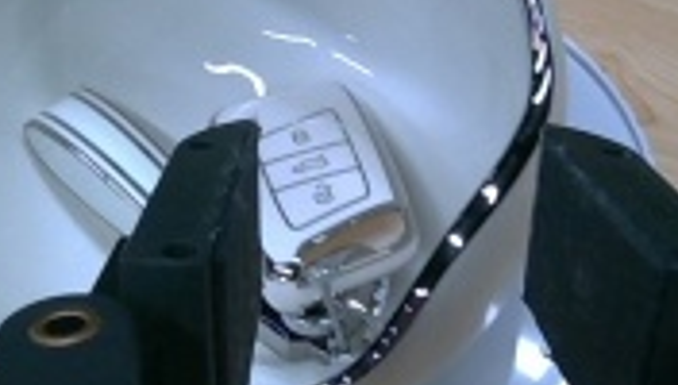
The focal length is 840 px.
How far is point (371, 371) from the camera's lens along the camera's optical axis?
0.137 metres

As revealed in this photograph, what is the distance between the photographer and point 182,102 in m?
0.211

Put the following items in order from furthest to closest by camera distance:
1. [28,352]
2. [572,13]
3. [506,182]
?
[572,13], [506,182], [28,352]

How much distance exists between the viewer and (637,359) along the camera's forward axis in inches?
3.07

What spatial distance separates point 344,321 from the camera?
176 millimetres

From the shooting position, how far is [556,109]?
0.475 feet

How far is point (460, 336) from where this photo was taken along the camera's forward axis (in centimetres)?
15.3

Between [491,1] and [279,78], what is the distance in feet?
0.234

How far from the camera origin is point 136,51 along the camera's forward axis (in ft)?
0.688

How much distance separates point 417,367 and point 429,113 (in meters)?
0.068

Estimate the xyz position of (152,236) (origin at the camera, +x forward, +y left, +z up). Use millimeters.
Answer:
(79, 18, -4)

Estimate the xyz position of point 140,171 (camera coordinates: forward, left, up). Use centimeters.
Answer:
(19.9, 4.7, 0.5)

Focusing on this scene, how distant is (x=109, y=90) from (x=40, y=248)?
4.5 cm

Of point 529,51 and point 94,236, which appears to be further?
point 94,236

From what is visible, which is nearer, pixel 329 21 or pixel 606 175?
pixel 606 175

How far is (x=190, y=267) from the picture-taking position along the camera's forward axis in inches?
2.92

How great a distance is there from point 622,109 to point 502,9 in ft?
0.310

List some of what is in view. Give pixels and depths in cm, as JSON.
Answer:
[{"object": "white car key fob", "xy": [321, 175], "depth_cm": 18.8}]
